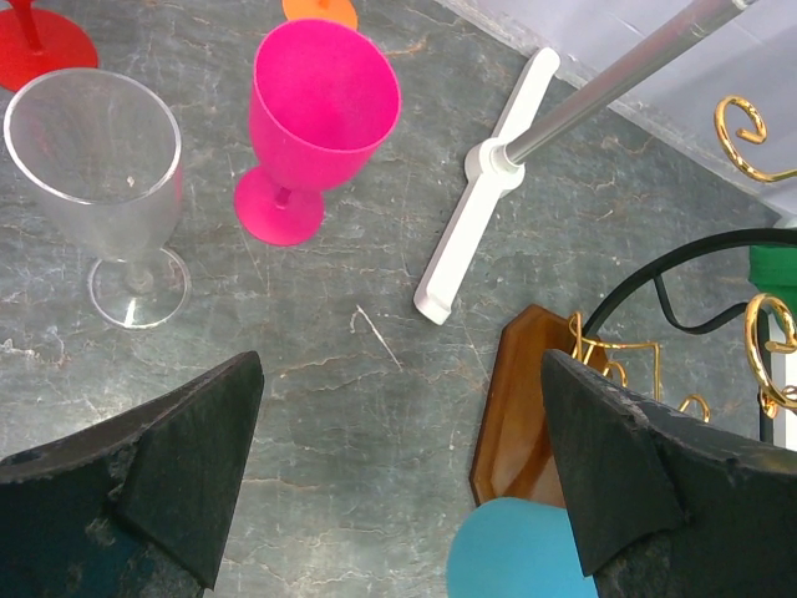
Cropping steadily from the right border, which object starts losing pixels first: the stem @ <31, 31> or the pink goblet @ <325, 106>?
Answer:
The pink goblet.
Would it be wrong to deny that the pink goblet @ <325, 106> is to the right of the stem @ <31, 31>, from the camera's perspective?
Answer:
Yes.
